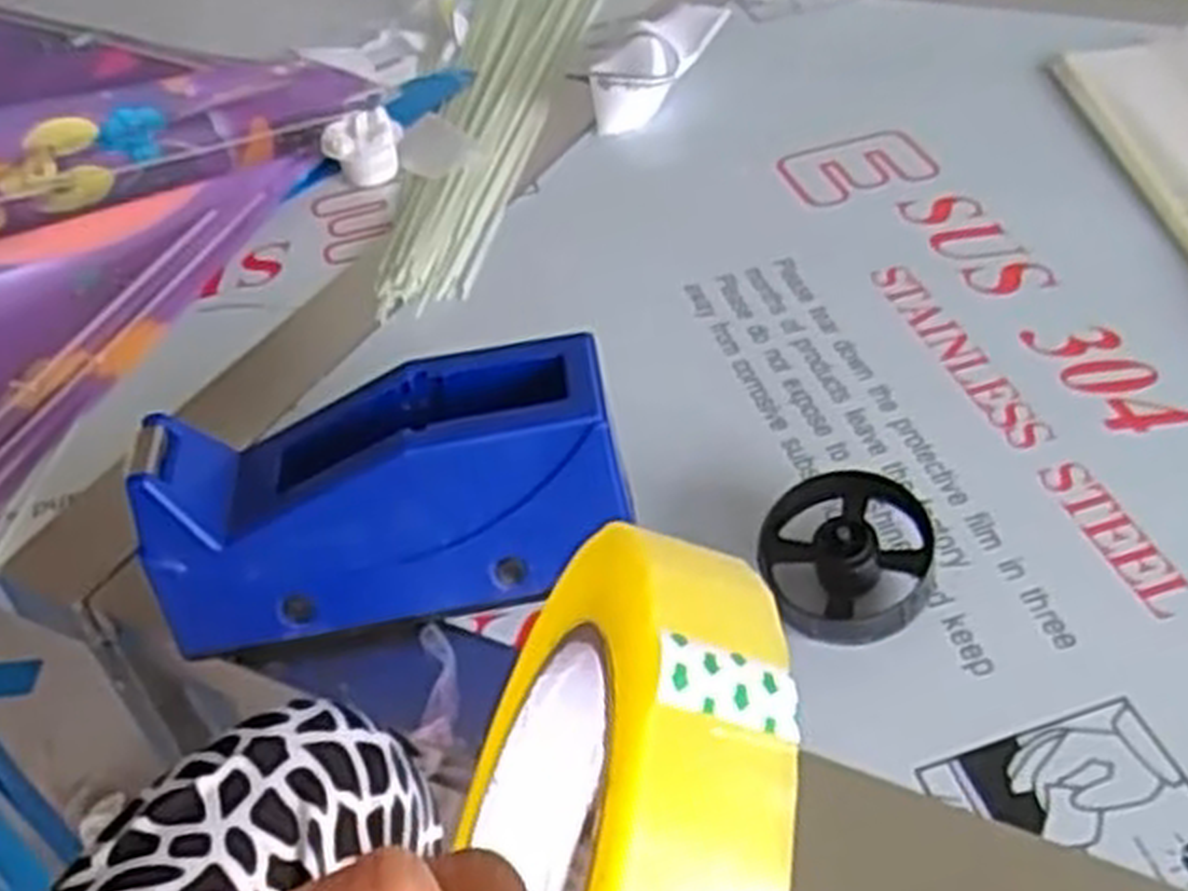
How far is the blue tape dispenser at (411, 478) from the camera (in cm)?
53.7
